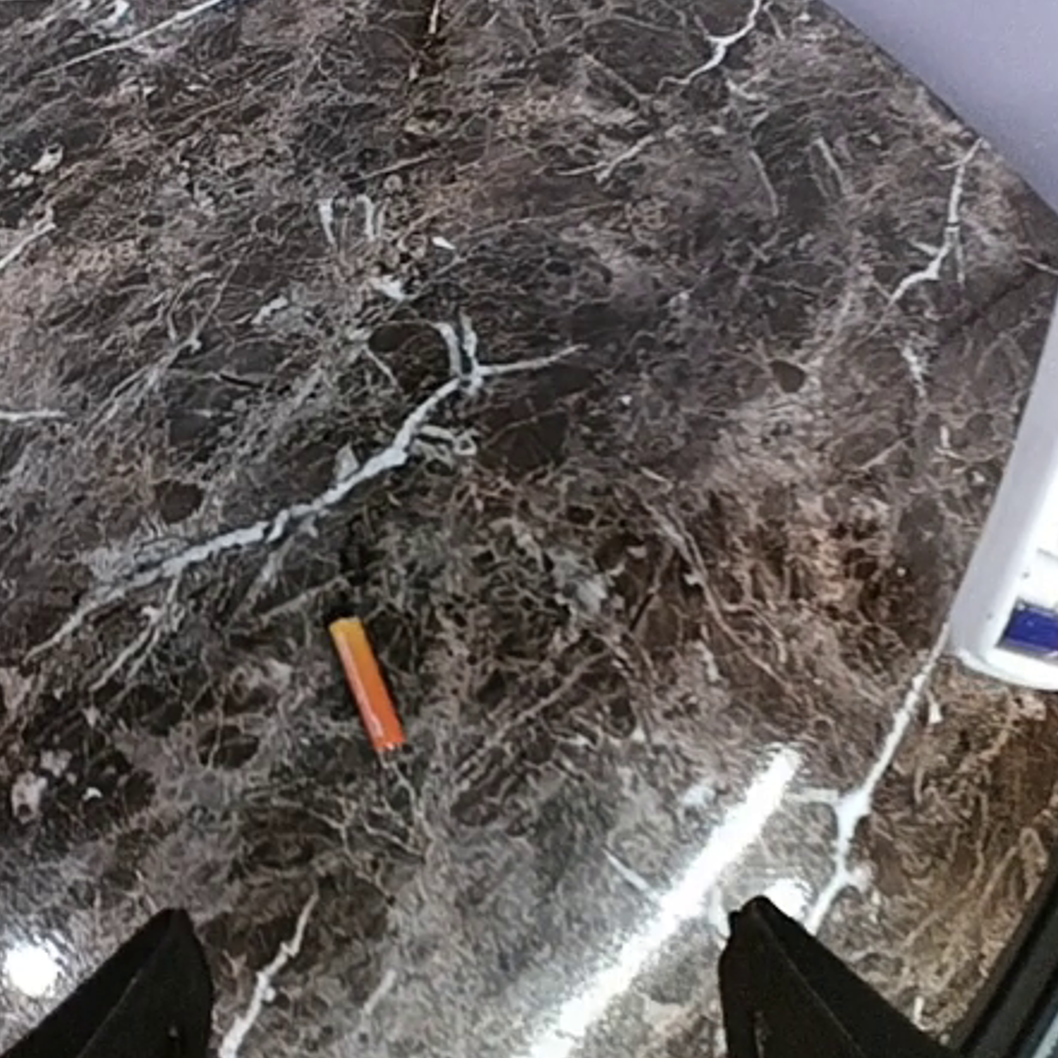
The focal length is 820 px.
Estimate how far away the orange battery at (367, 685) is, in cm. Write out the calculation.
True size ≈ 4.4 cm
Edge pixels: (342, 617), (392, 750)
Apparent size = √((392 − 342)² + (750 − 617)²) = 142 px
Distance from the camera = focal length × true size ÷ apparent size = 820 × 4.4 ÷ 142 = 25.4 cm
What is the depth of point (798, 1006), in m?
0.07
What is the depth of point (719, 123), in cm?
36.8
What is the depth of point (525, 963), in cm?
24.0
